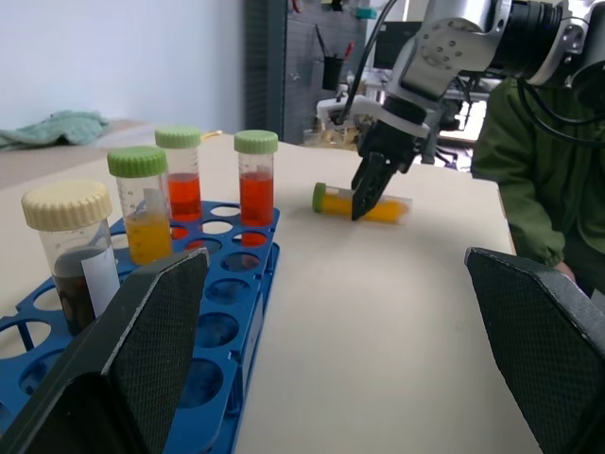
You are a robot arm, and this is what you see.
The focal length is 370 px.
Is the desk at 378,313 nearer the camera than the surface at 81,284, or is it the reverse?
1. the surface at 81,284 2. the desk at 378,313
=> 1.
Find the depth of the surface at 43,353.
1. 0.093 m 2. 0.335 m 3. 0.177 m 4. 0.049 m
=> 3.
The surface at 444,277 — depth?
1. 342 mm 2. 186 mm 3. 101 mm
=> 1.
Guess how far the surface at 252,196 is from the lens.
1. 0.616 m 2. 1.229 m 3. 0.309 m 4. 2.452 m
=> 3.
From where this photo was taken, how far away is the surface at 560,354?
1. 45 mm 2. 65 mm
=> 2.
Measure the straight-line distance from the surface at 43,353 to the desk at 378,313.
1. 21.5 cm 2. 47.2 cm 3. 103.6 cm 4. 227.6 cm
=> 1.
